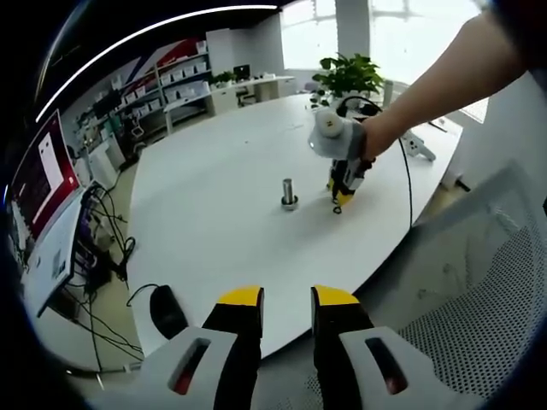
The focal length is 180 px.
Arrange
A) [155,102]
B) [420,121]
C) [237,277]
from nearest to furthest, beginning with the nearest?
1. [420,121]
2. [237,277]
3. [155,102]

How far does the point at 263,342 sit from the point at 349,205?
12.46 inches

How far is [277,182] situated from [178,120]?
518.2 centimetres

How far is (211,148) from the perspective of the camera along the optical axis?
0.652 meters

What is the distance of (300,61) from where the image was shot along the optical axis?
9.513ft

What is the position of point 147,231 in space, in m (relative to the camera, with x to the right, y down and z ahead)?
(-0.360, 0.060, 0.372)

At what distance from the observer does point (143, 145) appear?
3.208m

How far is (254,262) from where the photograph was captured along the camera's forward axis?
0.305 m

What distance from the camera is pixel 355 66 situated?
0.734m

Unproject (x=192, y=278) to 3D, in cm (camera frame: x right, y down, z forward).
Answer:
(-17.0, 13.0, 28.5)

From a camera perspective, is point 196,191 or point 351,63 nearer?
point 196,191

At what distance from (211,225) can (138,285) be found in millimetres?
226

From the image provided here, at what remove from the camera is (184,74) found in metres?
3.296

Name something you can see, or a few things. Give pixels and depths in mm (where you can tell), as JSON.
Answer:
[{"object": "chair", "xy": [479, 299]}, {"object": "plant", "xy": [349, 75], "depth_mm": 729}]

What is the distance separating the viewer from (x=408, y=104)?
0.608 feet

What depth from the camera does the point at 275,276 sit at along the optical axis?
0.285 m

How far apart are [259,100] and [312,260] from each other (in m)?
3.954

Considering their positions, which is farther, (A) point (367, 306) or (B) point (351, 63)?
(B) point (351, 63)
